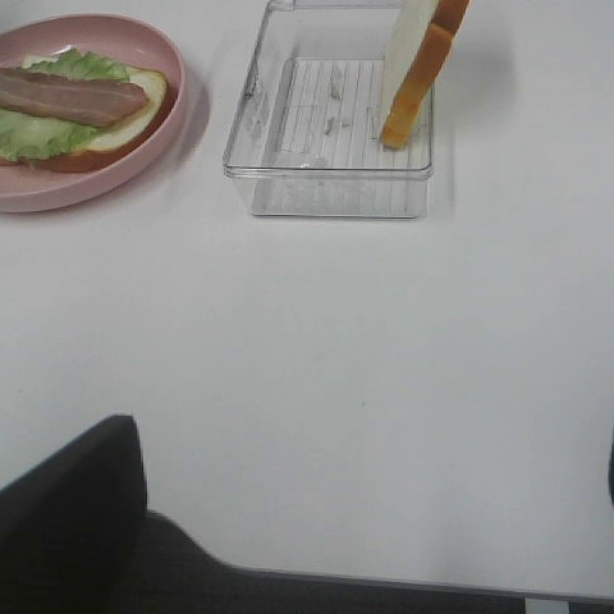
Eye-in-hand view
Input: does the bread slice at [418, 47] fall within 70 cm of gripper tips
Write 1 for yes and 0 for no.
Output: 1
